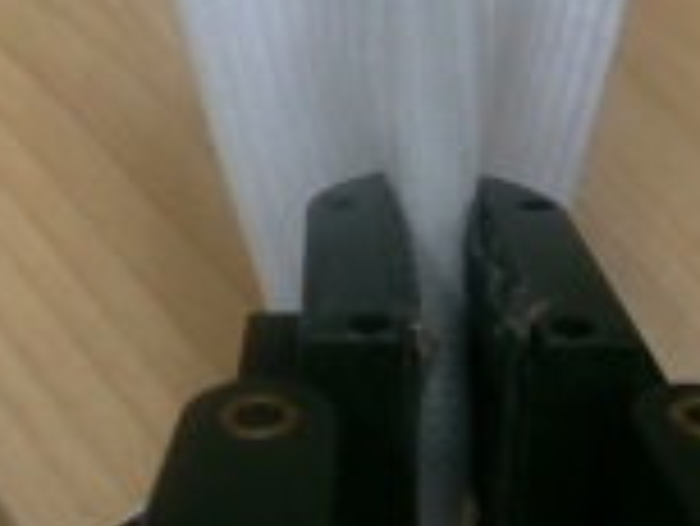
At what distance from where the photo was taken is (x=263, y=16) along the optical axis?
0.117 m

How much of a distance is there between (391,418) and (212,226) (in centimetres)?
8.7

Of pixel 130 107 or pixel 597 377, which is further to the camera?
pixel 130 107

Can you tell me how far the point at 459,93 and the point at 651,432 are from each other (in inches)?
1.72

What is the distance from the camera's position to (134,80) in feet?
0.543

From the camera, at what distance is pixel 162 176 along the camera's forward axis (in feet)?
0.530

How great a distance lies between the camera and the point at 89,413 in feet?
0.492

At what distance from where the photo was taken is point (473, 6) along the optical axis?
106 millimetres

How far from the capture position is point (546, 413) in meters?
0.078

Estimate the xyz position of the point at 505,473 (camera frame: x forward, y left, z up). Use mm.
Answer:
(81, -12, -17)

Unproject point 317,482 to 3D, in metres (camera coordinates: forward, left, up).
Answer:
(0.066, 0.002, -0.014)

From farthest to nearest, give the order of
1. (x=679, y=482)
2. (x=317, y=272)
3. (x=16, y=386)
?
(x=16, y=386), (x=317, y=272), (x=679, y=482)

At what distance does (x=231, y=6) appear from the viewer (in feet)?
0.388

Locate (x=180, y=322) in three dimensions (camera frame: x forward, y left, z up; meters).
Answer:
(0.155, 0.026, -0.009)

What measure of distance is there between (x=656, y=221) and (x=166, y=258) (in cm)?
8.2

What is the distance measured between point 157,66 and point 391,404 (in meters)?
0.105

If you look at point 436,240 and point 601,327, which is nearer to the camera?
point 601,327

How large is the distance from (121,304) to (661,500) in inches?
4.10

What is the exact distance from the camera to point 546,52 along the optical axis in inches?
4.82

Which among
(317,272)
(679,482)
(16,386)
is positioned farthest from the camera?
(16,386)

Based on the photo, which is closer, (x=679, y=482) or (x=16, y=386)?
(x=679, y=482)

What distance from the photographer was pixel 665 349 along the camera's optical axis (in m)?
0.163

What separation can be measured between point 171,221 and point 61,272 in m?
0.019
